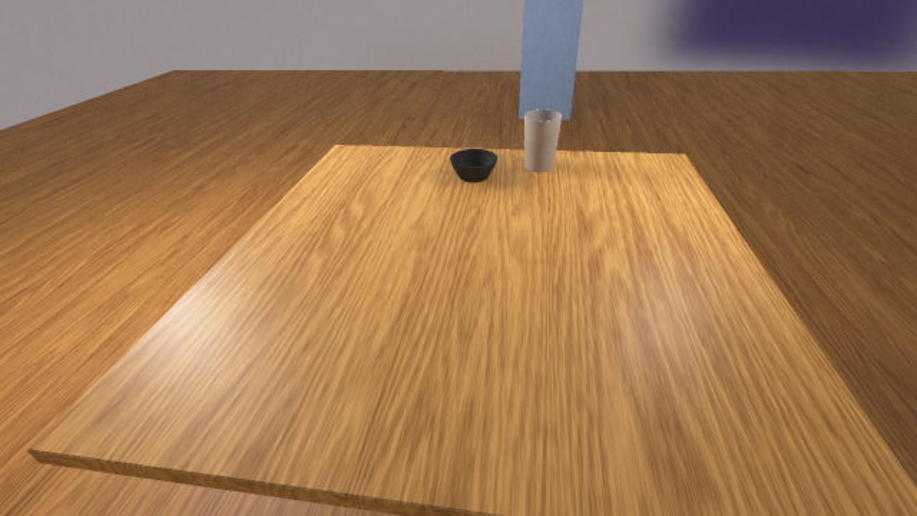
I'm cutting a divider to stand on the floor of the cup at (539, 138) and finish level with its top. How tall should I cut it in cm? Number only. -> 12.9
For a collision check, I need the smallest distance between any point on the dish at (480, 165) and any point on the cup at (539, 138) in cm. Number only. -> 7.9
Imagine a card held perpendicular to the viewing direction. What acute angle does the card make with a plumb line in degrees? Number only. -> 35
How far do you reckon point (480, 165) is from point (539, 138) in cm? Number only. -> 16.4
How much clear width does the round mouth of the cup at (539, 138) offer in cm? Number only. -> 8.6
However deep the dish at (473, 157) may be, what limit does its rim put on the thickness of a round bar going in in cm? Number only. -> 11.2
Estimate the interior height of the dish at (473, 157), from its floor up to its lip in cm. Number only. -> 4.5
